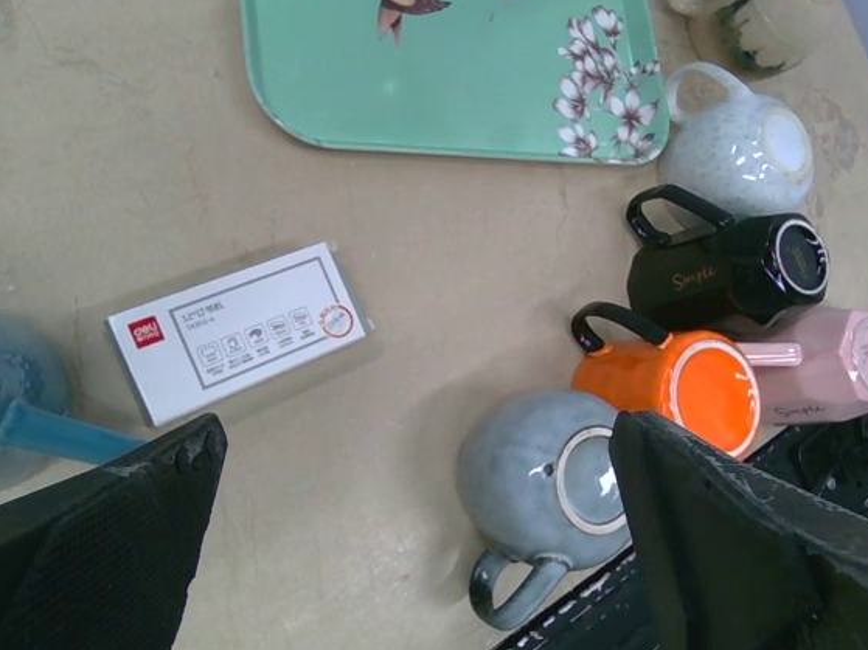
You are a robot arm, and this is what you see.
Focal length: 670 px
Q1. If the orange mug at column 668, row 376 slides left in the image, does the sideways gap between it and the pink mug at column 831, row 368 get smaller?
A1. no

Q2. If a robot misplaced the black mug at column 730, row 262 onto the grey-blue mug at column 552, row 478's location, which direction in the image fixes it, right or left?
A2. right

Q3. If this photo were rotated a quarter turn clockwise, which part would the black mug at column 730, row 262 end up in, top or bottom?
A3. bottom

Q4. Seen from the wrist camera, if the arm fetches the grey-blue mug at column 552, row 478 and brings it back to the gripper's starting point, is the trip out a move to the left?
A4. no

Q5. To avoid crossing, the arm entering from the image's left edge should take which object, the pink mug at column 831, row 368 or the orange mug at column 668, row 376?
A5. the orange mug

